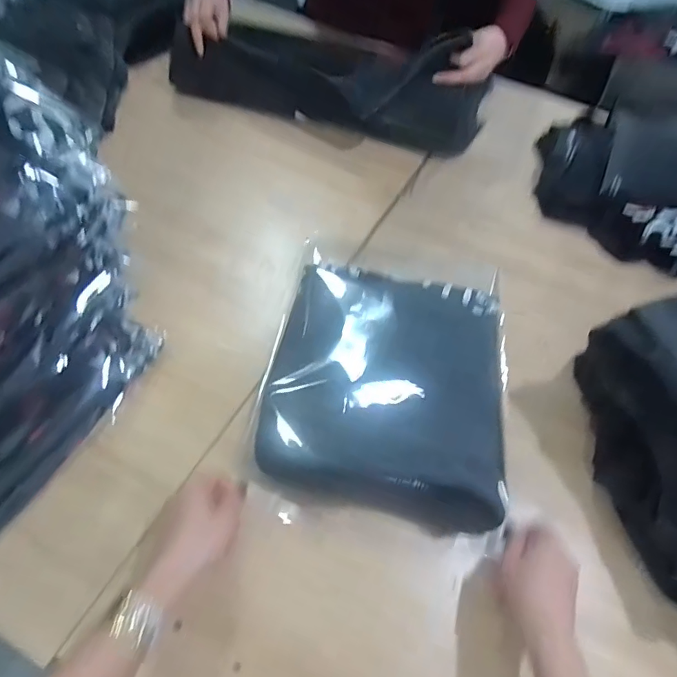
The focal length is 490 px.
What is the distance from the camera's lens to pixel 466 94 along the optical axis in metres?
0.797

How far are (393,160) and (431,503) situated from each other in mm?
647

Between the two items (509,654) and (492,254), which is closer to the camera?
(509,654)

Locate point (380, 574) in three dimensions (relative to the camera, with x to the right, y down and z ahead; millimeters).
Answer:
(41, 233, 480)

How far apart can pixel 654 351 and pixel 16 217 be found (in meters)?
0.586

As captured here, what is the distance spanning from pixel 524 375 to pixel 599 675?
0.318m

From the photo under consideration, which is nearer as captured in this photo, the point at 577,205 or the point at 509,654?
the point at 509,654

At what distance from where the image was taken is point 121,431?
555 millimetres

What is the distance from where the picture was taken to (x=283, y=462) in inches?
19.93

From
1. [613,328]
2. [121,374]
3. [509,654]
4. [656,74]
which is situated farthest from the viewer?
[656,74]

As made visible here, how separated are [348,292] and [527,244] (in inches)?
12.28

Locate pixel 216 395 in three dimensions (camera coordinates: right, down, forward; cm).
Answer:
(-14.7, 6.9, 58.6)

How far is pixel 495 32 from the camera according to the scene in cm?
76.7

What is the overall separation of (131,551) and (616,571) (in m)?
0.494

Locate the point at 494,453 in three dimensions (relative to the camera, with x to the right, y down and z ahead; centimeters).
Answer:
(17.0, 12.6, 52.8)

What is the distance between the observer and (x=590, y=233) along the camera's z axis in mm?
770

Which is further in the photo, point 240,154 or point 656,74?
point 656,74

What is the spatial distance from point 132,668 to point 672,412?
1.640 feet

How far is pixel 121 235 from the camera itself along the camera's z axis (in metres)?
0.549

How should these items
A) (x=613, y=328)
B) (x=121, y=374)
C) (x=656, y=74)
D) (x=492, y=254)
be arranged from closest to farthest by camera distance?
(x=613, y=328), (x=121, y=374), (x=492, y=254), (x=656, y=74)

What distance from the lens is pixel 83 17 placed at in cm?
83.4

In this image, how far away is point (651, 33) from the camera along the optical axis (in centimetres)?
93.3

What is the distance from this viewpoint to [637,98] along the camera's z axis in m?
0.983
